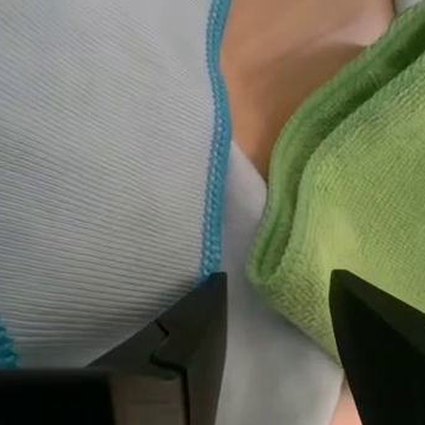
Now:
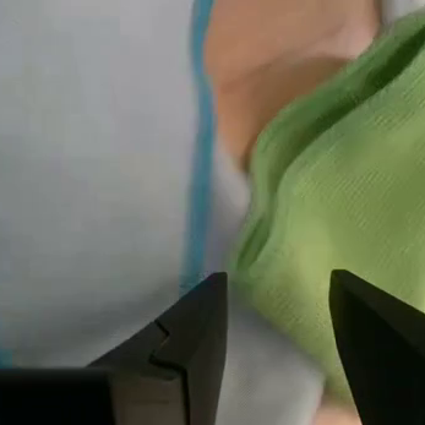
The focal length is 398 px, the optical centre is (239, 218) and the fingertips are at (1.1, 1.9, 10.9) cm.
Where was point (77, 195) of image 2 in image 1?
[94, 194]
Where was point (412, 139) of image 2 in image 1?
out of view
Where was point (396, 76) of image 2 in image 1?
[417, 57]
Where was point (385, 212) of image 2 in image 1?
[408, 199]
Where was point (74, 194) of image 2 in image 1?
[90, 192]
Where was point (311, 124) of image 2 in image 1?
[335, 109]
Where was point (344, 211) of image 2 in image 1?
[365, 201]
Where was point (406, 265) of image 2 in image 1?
out of view
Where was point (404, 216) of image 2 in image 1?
out of view
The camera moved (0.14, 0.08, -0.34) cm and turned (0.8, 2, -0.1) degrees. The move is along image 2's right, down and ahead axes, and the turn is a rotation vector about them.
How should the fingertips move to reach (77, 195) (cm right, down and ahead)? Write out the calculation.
Same point in image 1: (94, 194)
Lens distortion: small
Without the rotation = (94, 194) rotated by (-0.8, -2, 0.1) degrees = (78, 199)
Disparity in y = 199 - 195 = 4 px, too small to triangulate
Depth: about 9.8 cm
Right of the camera = (x - centre x) * depth / focal length = (77 - 239) * 9.8 / 398 = -4.0 cm
Down from the camera = (y - centre y) * depth / focal length = (195 - 218) * 9.8 / 398 = -0.6 cm
Offset = (right, down, depth) - fingertips = (-4.0, -0.6, 9.8) - (1.1, 1.9, 10.9) = (-5.1, -2.5, -1.1) cm
Between the fingers? no
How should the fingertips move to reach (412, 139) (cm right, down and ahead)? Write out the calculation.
Same point in image 1: out of view, so can't triangulate
Depth: about 14.9 cm
Right of the camera = (x - centre x) * depth / focal length = (412 - 239) * 14.9 / 398 = 6.5 cm
Down from the camera = (y - centre y) * depth / focal length = (139 - 218) * 14.9 / 398 = -3.0 cm
Offset = (right, down, depth) - fingertips = (6.5, -3.0, 14.9) - (1.1, 1.9, 10.9) = (5.4, -4.9, 4.0) cm
Between the fingers? no
